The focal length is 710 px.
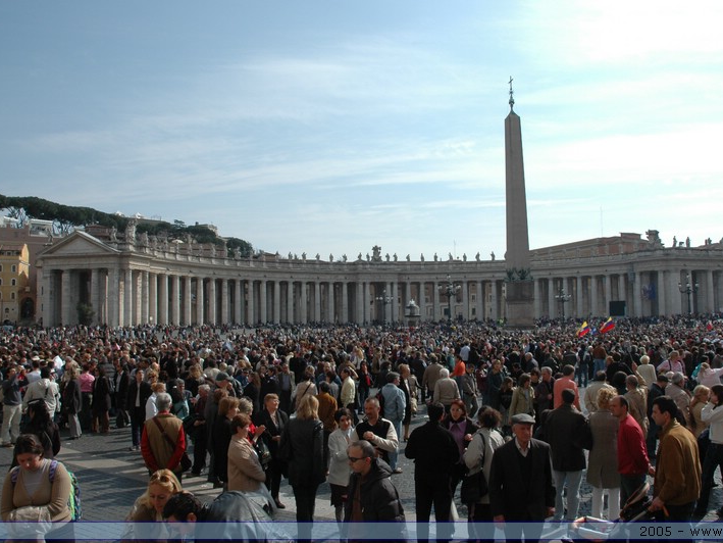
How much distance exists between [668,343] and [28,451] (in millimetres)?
20418

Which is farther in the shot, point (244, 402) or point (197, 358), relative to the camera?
point (197, 358)

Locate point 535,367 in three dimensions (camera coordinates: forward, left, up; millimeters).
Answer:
(14747, -3619, -2001)

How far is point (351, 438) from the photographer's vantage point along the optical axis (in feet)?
27.0

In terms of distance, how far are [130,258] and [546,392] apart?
196 feet

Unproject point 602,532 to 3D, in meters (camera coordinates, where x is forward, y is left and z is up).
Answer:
(6.17, -2.09, -2.27)

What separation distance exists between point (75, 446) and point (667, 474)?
38.4ft

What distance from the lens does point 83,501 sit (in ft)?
31.6

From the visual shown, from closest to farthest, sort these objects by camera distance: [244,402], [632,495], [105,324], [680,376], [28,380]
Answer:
[632,495], [244,402], [680,376], [28,380], [105,324]

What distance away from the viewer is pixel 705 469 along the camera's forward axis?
8730 millimetres

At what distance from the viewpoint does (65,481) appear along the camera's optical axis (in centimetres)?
569

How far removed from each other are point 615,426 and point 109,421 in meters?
13.8

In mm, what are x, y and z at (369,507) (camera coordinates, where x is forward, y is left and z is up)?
(5512, -63, -1821)

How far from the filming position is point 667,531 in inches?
238

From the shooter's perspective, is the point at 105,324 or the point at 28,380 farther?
the point at 105,324

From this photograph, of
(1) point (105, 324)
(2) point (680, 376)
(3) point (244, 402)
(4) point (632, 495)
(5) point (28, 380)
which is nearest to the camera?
(4) point (632, 495)

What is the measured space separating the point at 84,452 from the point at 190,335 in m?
32.6

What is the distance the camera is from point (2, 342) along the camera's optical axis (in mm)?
30680

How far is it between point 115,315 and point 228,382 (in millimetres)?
57947

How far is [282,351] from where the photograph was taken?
23.3 meters

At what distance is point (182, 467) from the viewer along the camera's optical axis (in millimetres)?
8506

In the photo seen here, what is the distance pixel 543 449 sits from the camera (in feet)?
20.8

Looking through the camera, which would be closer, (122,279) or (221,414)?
(221,414)
